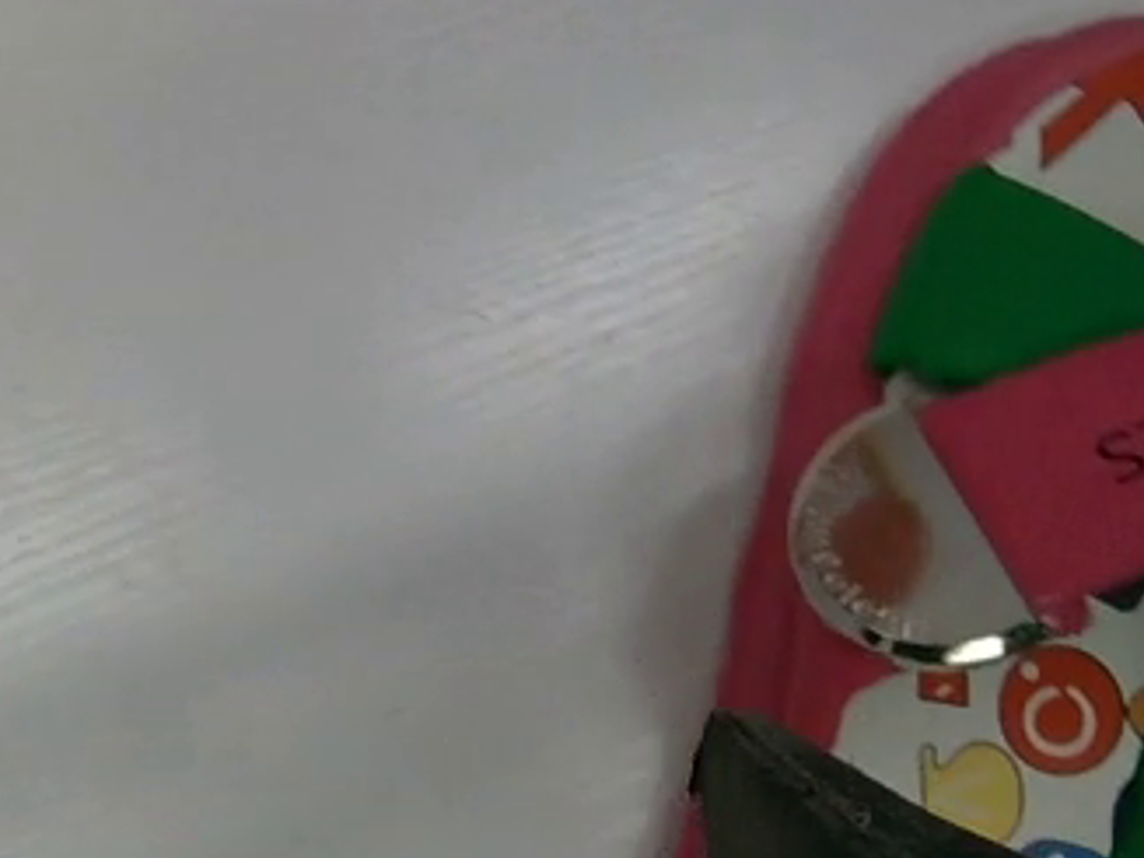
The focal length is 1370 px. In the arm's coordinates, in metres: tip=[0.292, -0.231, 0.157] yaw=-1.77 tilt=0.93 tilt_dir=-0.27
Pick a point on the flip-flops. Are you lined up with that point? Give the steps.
Flip-flops: at (1103, 499)
Going straight down, the gripper lands at: (292, 688)
Error right in the image ≈ 0.138 m
Error up in the image ≈ 0.034 m
Image right, in the arm's axes = (cos(yaw), sin(yaw)) = (cos(-1.77), sin(-1.77)) = (-0.198, -0.980)
Image up, in the arm's axes = (-sin(yaw), cos(yaw)) = (0.980, -0.198)
Move = error right × image right + error up × image up = 0.138 × (-0.198, -0.980) + 0.034 × (0.980, -0.198) = (0.006, -0.142) m
Goal = tip + move = (0.292, -0.231) + (0.006, -0.142) = (0.298, -0.373) m
Length of the move = √(0.006² + (-0.142)²) = 0.142 m
Lined up (within 0.02 m)? 0.142 ≥ 0.02, so no
